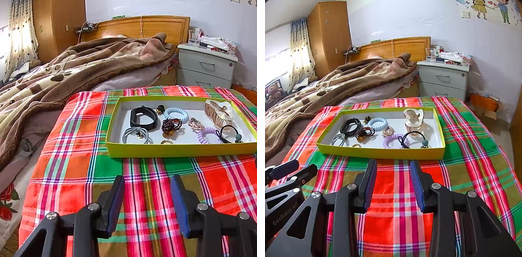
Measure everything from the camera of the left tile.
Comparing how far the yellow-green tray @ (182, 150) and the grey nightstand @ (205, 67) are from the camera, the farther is the grey nightstand.
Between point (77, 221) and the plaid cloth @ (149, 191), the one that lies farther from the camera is the plaid cloth @ (149, 191).
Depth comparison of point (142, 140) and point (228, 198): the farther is point (142, 140).
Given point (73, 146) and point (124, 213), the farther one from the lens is point (73, 146).
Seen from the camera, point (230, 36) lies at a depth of 84.2 cm.
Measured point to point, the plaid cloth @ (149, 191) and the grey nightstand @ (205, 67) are 90.2 cm apart.
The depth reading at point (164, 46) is 86.5 cm.
